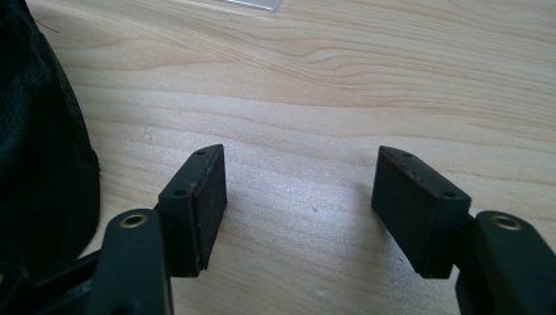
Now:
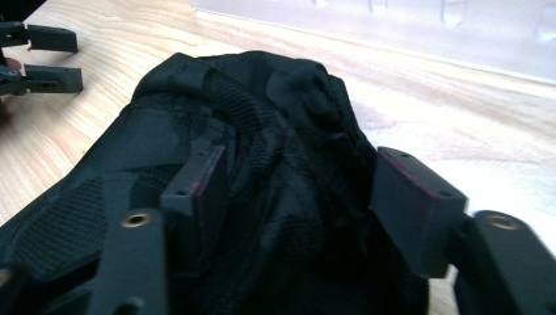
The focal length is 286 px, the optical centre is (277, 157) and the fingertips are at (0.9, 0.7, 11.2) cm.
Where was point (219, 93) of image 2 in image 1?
out of view
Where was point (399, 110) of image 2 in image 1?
[124, 30]
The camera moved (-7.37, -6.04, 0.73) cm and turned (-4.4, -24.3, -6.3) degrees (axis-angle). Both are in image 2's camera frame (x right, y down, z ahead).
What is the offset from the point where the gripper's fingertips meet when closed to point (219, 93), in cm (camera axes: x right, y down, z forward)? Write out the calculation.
In image 1: out of view, so can't triangulate
Estimated depth ≈ 11.4 cm
Right of the camera = (x − centre x) × depth ÷ focal length = (219 − 277) × 11.4 ÷ 286 = -2.3 cm
Down from the camera = (y − centre y) × depth ÷ focal length = (93 − 157) × 11.4 ÷ 286 = -2.6 cm
From the fingertips = (right, down, depth) − fingertips = (-2.3, -2.6, 11.4) − (0.9, 0.7, 11.2) = (-3.2, -3.3, 0.2) cm
Between the fingers? no
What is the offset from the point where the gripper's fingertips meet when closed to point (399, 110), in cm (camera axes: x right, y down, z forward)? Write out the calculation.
In image 1: (124, 30)
Lens distortion: small
Corrected for the turn = (124, 30) rotated by (4.4, 24.3, 6.3) degrees = (269, 10)
Parallax in x = 269 − 399 = -130 px
Pixels from centre = 269 − 277 = -8 px
Depth = (focal length × move right − pixels from centre × move ahead) ÷ parallax = (286 × (-7.37) − (-8) × 0.73) ÷ (-130) = (-2107.82 − (-5.84)) ÷ (-130) = -2101.98 ÷ (-130) = 16.2 cm
Right of the camera = (x − centre x) × depth ÷ focal length = (399 − 277) × 16.2 ÷ 286 = 6.9 cm
Down from the camera = (y − centre y) × depth ÷ focal length = (110 − 157) × 16.2 ÷ 286 = -2.7 cm
From the fingertips = (right, down, depth) − fingertips = (6.9, -2.7, 16.2) − (0.9, 0.7, 11.2) = (6.0, -3.4, 5.0) cm
Between the fingers? no
